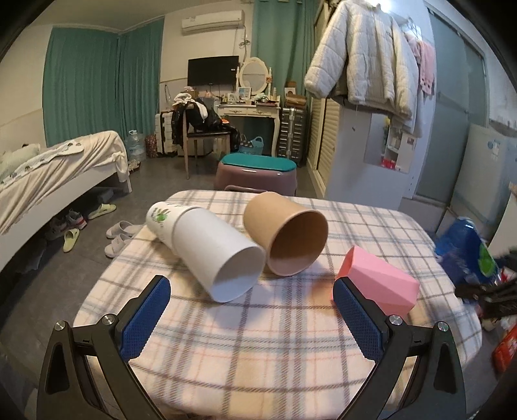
Measure longest side of the white paper cup. (Unit: inches) Digits only. Answer NOT_FOUND if you can't see it. 4.5
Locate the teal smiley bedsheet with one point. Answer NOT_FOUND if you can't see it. NOT_FOUND
Find the pink faceted container and give the pixel. Answer NOT_FOUND if you can't see it. (381, 278)
